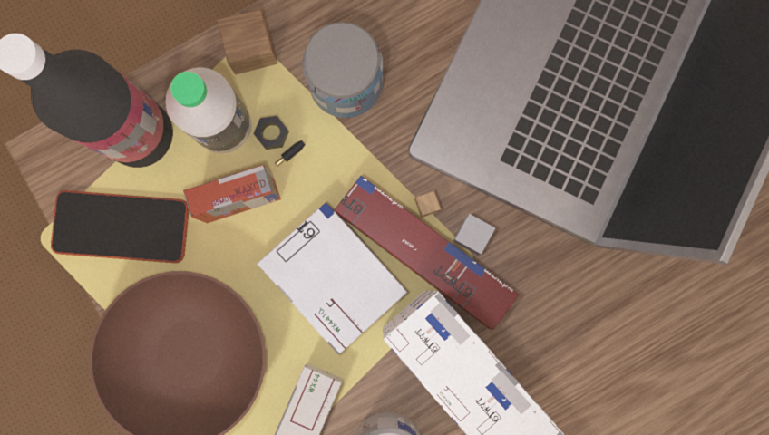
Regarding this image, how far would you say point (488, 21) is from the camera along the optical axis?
2.922 feet

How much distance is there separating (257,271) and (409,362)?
272mm

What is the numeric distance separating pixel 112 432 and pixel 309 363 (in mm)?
846

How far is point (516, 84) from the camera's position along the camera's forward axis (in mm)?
884

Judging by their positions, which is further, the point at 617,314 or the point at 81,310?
the point at 81,310

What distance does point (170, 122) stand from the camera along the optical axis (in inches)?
34.91

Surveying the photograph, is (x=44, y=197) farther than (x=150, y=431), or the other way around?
(x=44, y=197)

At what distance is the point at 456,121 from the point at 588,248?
198mm

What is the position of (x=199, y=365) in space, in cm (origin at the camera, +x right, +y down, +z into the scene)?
(-19.7, 15.7, 86.3)

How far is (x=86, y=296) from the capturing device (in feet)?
5.148

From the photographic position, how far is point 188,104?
0.731 meters

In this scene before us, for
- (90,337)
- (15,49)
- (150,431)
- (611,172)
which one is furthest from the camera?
(90,337)

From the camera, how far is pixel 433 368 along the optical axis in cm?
66.2

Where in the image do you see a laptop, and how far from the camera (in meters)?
(611,119), 0.881 meters

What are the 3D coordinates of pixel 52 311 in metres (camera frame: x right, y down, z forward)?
(-0.640, 0.181, 1.566)

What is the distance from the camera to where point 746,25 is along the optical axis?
2.612ft

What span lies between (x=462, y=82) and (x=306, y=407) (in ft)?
1.254

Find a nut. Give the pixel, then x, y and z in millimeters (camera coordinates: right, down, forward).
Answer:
(267, 123), at (-127, -101, 878)

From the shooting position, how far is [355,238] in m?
0.852
